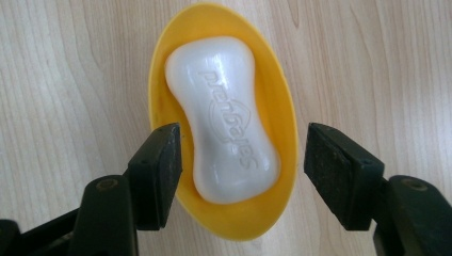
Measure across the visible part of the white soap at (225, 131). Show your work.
True size ≈ 9.0 cm
Edges: (201, 39), (243, 199)
Size in the image = sqrt((243 - 201)^2 + (199 - 39)^2) = 165 px
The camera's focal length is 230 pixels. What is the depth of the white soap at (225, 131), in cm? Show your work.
Depth = focal length * true size / size in the image = 230 * 9.0 / 165 = 12.5 cm
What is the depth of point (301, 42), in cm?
18.3
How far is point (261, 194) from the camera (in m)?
0.13
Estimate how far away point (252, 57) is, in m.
0.13
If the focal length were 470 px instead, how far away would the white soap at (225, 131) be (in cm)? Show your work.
Depth = focal length * true size / size in the image = 470 * 9.0 / 165 = 25.6 cm
